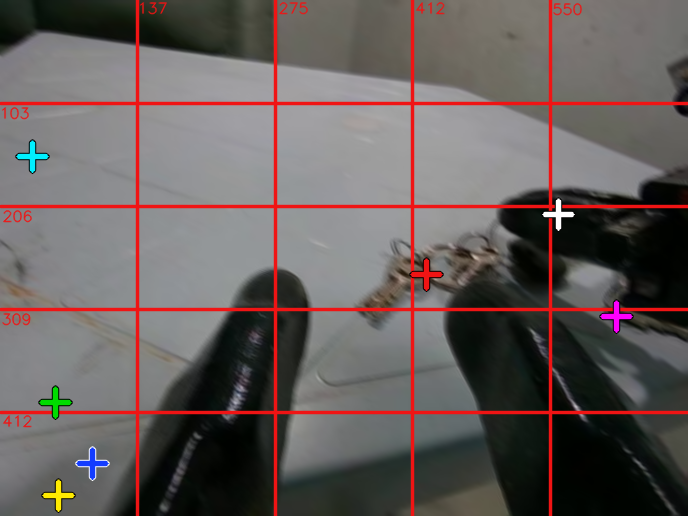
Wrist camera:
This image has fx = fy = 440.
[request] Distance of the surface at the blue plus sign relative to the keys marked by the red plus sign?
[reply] ~164 millimeters
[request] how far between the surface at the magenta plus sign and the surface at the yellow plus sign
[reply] ~257 millimeters
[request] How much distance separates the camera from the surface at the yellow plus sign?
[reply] ~118 millimeters
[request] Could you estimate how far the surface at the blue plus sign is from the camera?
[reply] ~126 millimeters
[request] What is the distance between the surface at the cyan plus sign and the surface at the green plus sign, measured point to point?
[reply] ~222 millimeters
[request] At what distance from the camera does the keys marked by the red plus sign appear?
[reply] ~231 millimeters
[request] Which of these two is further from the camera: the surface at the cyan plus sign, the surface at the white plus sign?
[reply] The surface at the cyan plus sign
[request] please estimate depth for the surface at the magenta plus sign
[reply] ~238 millimeters
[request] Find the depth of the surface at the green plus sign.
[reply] ~140 millimeters
